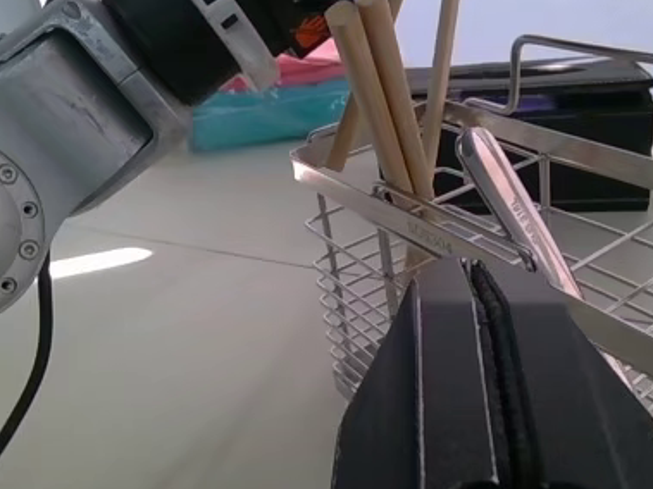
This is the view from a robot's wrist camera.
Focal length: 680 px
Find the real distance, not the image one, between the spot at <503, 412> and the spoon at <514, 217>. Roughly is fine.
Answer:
13 centimetres
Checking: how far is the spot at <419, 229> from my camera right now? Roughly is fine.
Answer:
21 centimetres
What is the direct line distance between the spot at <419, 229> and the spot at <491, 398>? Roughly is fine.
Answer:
15 centimetres
